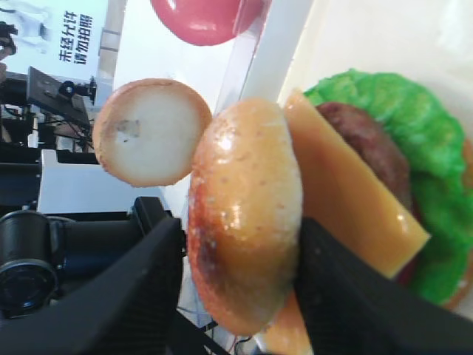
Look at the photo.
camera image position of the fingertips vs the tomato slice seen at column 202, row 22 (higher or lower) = lower
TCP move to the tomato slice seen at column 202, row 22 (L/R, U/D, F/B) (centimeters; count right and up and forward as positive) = (-2, 7, 16)
